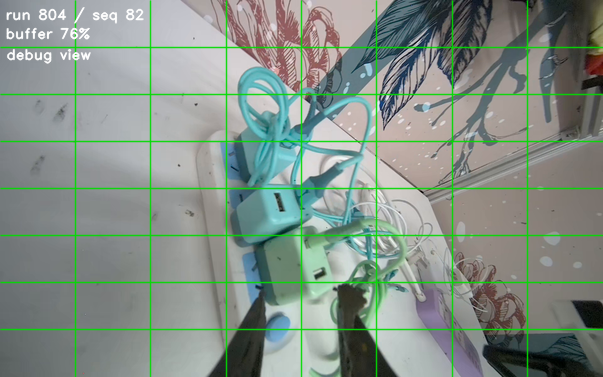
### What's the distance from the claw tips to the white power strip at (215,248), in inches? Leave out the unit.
4

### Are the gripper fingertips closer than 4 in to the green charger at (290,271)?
Yep.

